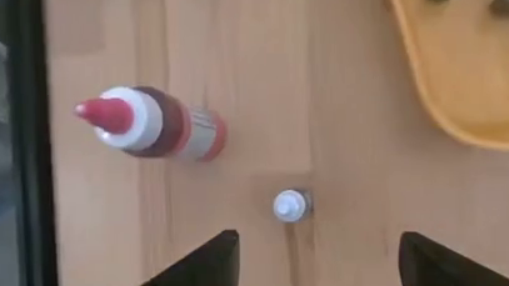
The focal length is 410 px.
**Question:** If the arm slides the red-tipped bottle at [156, 123] to the left in the image, does that move it away from or toward the tiny white-capped bottle at [292, 205]?
**Answer:** away from

**Question:** If this image were rotated 180 degrees, on which side of the red-tipped bottle at [156, 123] would the tiny white-capped bottle at [292, 205] be, left or right?
**Answer:** left

